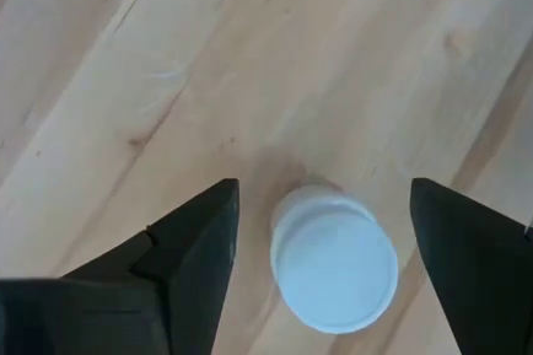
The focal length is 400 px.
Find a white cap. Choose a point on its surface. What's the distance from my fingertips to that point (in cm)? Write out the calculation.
Where the fingertips would meet: at (334, 199), depth ≈ 10.9 cm
White cap: at (335, 264), depth ≈ 11.5 cm
Forward = object depth - fingertip depth = 11.5 - 10.9 = 0.6 cm
Right of the fingertips ≈ 0.1 cm
Down from the fingertips ≈ 2.0 cm
Distance = sqrt(forward^2 + right^2 + down^2) = sqrt(0.6^2 + 0.1^2 + 2.0^2) = 2.1 cm
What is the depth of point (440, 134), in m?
0.19
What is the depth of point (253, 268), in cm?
18.2
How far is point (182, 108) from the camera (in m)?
0.18
